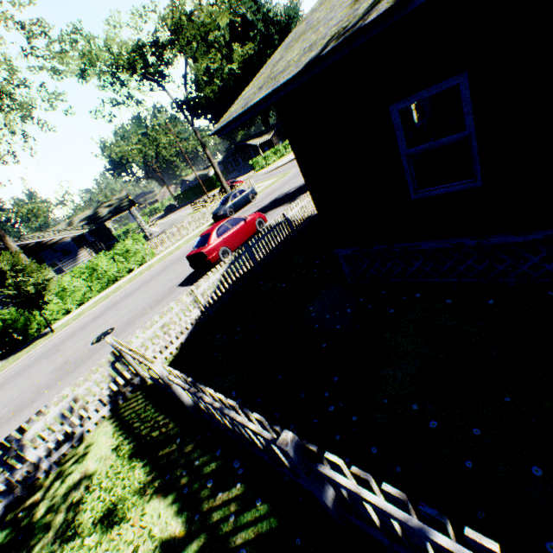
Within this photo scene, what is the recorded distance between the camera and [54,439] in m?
6.18

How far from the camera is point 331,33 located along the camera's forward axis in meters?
3.71

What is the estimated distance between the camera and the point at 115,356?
704 centimetres

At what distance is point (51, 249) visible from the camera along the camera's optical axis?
25.3 meters

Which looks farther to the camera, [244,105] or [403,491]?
[244,105]

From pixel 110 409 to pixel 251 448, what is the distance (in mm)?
4990

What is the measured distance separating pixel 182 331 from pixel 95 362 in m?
4.70

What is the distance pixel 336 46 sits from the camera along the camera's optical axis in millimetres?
3166

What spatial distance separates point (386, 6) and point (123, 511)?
25.1ft

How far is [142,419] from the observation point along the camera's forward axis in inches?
245

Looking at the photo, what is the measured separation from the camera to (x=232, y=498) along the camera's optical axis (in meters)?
3.96

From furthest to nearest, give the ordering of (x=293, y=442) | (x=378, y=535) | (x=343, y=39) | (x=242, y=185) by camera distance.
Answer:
1. (x=242, y=185)
2. (x=343, y=39)
3. (x=378, y=535)
4. (x=293, y=442)

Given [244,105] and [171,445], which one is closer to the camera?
[244,105]

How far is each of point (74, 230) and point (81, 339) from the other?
68.4ft

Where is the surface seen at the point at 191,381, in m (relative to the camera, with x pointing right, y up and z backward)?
(-1.20, -1.49, -3.91)

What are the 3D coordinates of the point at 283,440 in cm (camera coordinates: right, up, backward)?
(7, -151, -254)

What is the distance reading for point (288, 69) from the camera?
4.11 meters

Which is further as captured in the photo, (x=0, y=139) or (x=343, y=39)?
(x=0, y=139)

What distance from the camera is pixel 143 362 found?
5.56 meters

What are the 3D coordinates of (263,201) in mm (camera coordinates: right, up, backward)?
(-1046, 6238, -23078)

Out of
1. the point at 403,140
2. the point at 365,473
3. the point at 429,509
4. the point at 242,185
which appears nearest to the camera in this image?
the point at 429,509

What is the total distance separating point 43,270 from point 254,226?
13.1 m

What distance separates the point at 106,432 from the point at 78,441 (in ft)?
2.29
